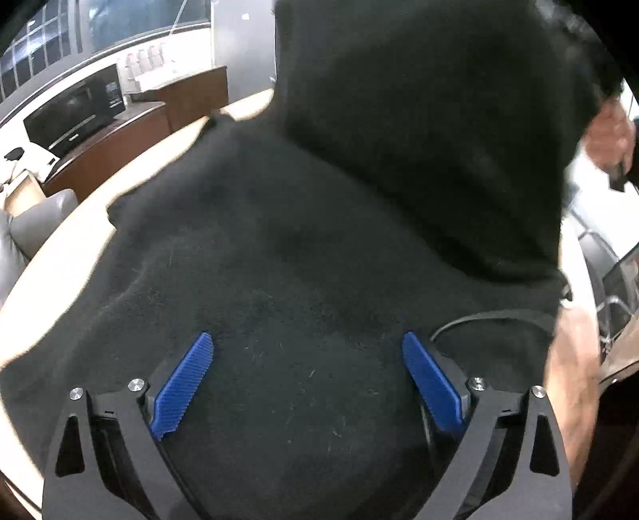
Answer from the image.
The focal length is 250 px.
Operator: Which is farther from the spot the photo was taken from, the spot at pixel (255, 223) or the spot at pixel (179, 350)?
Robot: the spot at pixel (255, 223)
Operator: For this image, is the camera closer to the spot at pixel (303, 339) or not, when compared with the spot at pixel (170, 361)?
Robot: no
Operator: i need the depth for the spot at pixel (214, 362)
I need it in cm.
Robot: about 10.8 centimeters
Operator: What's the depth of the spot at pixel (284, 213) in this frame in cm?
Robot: about 15.2 centimeters
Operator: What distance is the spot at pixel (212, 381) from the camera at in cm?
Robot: about 10.3 centimeters
